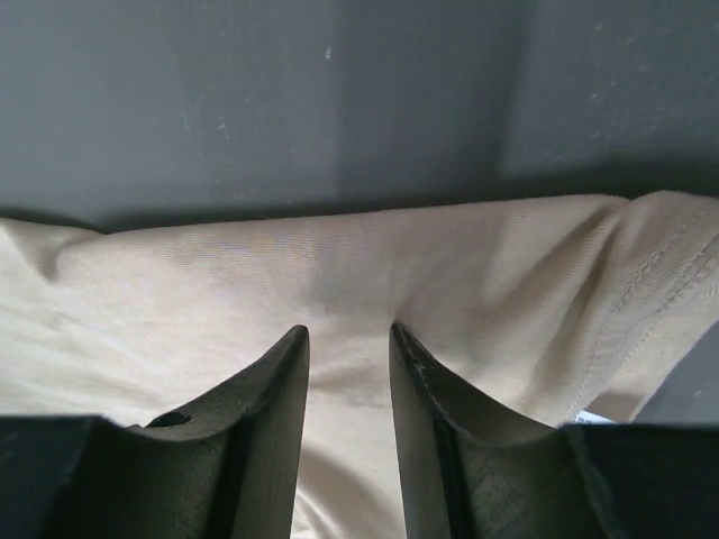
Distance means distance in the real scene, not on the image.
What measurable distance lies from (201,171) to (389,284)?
0.068m

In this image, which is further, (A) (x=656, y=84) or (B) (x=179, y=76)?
(B) (x=179, y=76)

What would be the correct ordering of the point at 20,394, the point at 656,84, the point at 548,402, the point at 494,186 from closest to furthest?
the point at 656,84 < the point at 494,186 < the point at 548,402 < the point at 20,394

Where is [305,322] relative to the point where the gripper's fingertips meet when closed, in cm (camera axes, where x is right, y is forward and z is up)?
(-1.6, 1.1, 0.2)

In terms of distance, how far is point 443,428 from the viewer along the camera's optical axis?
0.225 ft

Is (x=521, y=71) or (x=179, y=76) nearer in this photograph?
(x=521, y=71)

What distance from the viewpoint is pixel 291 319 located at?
0.161 m

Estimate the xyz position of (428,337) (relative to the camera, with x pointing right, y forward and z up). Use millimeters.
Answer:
(23, 146, -21)

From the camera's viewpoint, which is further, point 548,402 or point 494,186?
point 548,402

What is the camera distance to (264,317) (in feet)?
0.537

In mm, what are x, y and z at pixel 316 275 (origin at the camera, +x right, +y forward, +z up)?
(-14, 142, -1)

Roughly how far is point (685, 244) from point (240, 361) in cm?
15.9

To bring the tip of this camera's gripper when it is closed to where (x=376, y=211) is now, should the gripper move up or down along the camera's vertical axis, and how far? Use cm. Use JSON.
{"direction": "up", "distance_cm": 3.8}

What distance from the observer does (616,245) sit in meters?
0.105

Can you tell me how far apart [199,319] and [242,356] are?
2.4 cm

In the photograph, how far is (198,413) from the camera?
0.249ft

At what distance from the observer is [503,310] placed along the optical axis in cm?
12.9

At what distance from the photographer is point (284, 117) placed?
11.8cm

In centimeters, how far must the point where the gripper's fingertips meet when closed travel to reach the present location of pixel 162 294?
7.5

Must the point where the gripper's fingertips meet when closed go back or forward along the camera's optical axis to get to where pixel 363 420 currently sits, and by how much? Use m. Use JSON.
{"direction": "forward", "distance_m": 0.040}

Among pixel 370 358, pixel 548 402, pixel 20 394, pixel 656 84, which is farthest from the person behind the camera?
pixel 20 394

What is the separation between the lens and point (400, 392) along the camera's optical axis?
4.45 inches

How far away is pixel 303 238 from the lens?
13.3 cm

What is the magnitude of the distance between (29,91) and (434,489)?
0.159 meters

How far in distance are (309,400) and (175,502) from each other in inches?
5.70

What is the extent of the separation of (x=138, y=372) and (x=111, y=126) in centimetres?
12.8

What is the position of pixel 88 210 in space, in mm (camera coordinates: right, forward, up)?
(-101, 162, 23)
